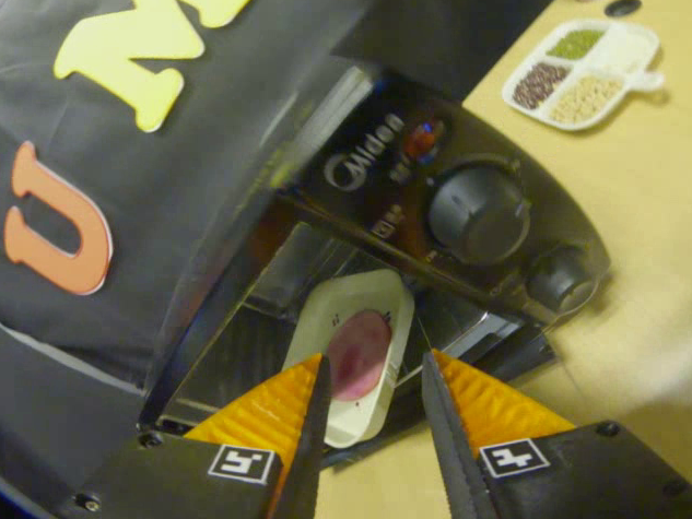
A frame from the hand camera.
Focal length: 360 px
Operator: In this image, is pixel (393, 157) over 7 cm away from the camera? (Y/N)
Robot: Y
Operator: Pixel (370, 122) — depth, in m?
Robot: Approximately 0.092 m.
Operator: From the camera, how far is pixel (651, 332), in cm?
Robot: About 14.1 cm.
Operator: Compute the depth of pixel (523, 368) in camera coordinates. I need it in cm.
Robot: 19.4 cm, roughly.
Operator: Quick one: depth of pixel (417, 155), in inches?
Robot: Estimated at 3.9 in.
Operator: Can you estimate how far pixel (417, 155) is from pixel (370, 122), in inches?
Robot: approx 0.7 in
